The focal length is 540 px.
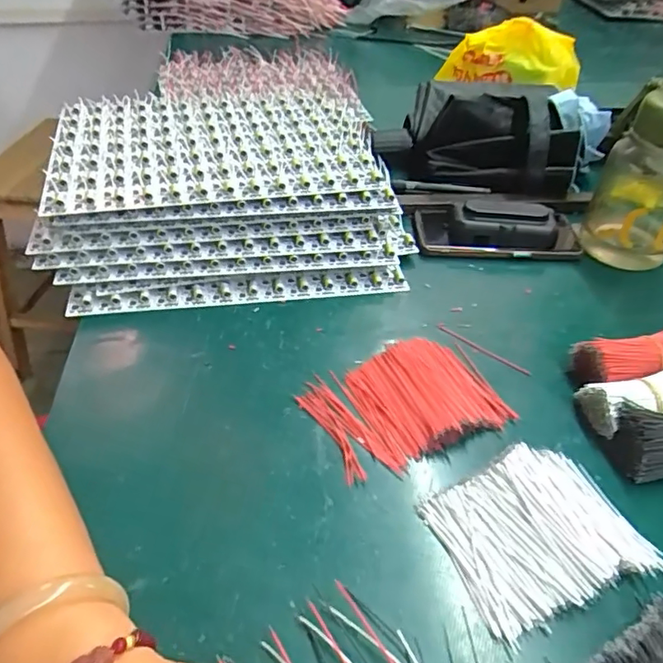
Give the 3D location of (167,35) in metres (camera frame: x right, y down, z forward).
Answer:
(-0.308, -0.558, 1.020)

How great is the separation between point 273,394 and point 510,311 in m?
0.221

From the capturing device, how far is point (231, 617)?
0.277 metres

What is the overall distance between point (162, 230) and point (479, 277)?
11.46 inches

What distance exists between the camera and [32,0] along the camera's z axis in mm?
1143

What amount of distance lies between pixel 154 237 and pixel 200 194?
0.176ft

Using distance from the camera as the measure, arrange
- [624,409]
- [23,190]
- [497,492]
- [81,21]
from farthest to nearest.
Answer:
1. [81,21]
2. [23,190]
3. [624,409]
4. [497,492]

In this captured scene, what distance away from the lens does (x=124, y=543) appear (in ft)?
0.989

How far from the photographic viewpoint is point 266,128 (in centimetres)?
57.0

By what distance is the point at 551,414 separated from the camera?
0.387 m

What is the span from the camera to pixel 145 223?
456mm

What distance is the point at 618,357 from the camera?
1.274ft

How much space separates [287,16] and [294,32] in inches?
1.46

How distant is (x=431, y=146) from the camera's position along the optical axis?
0.607 m

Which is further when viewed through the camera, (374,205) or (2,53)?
(2,53)

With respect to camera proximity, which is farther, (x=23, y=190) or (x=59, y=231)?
(x=23, y=190)

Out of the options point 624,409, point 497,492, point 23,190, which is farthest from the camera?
point 23,190

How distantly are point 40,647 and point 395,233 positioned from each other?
43.3 centimetres

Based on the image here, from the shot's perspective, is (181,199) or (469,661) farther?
(181,199)

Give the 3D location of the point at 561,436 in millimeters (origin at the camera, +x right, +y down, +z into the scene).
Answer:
(161, 73, 374)

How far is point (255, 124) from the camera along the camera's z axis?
579mm

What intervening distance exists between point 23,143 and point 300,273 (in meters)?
0.813

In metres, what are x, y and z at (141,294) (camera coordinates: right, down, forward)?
(-0.159, -0.031, 0.452)
